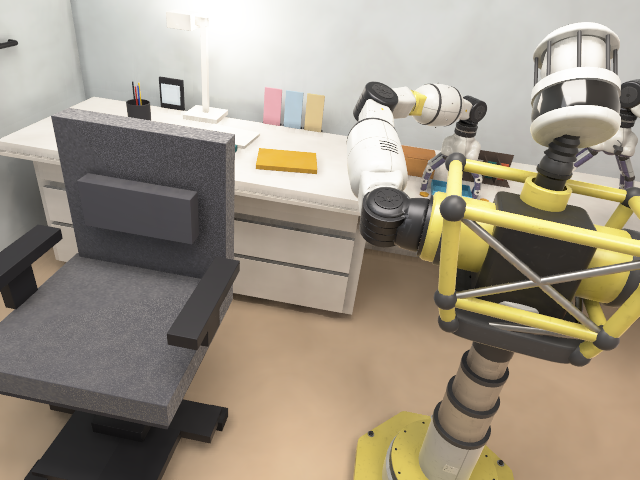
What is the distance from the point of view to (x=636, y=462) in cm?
182.1

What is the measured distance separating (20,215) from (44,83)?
67.9 centimetres

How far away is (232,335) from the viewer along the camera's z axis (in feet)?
7.12

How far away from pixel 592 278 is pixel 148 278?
1319 mm

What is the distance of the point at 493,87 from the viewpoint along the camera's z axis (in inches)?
92.67

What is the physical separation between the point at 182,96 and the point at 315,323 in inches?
53.88

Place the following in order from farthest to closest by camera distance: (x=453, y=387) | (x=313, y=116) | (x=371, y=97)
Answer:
(x=313, y=116) → (x=371, y=97) → (x=453, y=387)

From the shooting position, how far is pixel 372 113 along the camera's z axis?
1411 mm

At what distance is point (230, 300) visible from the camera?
5.409 ft

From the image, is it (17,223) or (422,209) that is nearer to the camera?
(422,209)

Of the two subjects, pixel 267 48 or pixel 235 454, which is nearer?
pixel 235 454

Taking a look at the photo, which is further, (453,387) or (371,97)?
(371,97)

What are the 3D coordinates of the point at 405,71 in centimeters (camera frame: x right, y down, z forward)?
(43.4, -85.5, 238.0)

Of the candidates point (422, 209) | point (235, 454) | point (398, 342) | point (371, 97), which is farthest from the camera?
point (398, 342)

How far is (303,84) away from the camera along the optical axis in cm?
249.3

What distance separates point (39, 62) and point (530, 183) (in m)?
2.36

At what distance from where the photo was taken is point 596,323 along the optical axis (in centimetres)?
104.8

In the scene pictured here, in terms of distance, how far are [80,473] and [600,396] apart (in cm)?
209.9

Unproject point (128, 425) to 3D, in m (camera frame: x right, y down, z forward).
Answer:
(-0.650, 0.630, 1.593)

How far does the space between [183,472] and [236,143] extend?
1.36 m

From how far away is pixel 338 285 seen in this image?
2208mm

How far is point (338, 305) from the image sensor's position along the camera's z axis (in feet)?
7.45

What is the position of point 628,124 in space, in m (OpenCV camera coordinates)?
(0.988, -0.370, 1.502)
